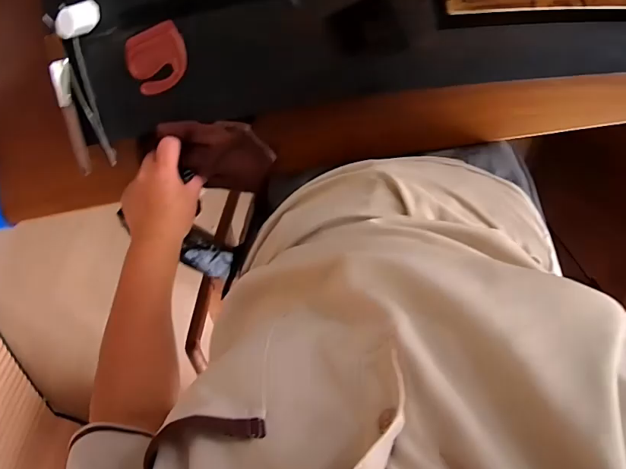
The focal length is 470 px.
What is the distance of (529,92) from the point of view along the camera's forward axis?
493 mm

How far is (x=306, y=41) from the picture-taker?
1.527 ft

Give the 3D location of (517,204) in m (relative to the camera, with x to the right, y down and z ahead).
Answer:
(0.211, -0.030, 0.453)

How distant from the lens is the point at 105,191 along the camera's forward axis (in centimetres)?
56.9

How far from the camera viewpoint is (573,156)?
1171mm

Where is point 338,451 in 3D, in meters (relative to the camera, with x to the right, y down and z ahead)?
(0.007, 0.093, 0.186)

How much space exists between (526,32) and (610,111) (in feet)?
0.60

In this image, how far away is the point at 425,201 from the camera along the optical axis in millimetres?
374

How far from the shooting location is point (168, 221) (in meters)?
0.47

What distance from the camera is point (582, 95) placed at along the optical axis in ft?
1.63

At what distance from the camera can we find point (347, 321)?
0.798 ft

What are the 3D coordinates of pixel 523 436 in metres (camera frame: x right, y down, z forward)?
(0.075, 0.080, 0.155)

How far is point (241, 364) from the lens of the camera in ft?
0.80
